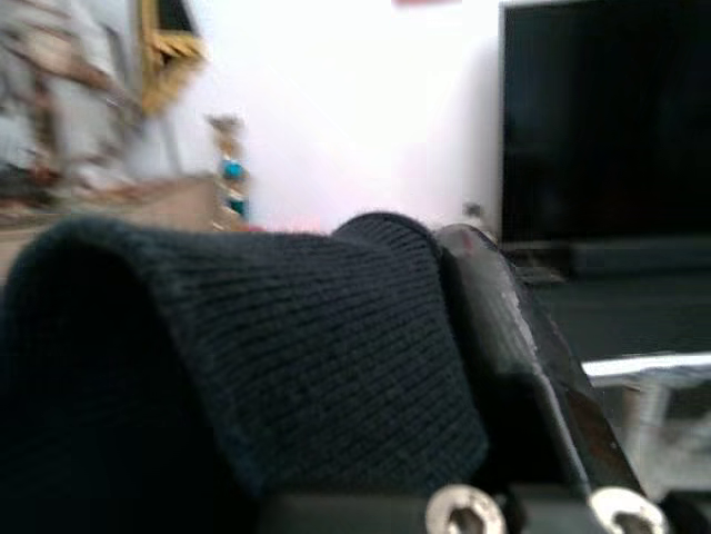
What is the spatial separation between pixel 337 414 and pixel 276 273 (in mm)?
24

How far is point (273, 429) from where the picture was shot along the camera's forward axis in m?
0.063

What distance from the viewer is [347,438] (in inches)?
2.72

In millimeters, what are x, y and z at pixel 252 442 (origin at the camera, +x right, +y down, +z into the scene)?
(-14, 25, 61)

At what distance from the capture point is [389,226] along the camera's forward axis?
76 millimetres

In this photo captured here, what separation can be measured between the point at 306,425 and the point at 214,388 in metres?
0.015

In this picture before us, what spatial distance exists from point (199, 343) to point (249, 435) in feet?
0.047

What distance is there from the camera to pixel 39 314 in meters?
0.068

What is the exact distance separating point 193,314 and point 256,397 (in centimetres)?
1.5

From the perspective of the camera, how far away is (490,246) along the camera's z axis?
0.091m

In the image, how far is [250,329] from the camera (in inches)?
2.62

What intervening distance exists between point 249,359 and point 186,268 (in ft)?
0.053

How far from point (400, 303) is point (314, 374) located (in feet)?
0.058

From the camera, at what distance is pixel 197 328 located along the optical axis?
63 mm

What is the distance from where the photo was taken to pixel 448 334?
2.63 inches

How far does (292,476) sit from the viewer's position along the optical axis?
0.206 ft

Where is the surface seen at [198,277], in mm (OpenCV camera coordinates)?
(-23, 3, 66)

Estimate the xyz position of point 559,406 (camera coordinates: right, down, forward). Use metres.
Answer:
(0.033, 0.025, 0.073)
